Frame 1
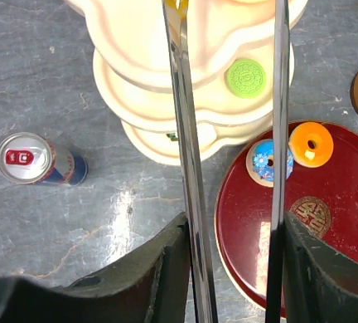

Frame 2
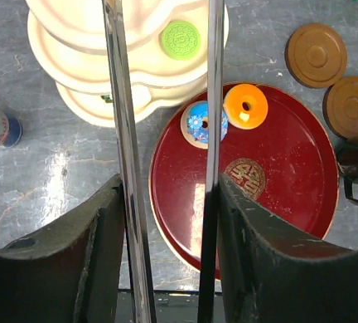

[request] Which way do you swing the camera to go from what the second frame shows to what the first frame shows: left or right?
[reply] left
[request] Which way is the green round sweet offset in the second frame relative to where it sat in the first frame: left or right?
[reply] left
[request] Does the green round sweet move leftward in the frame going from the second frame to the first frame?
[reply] no
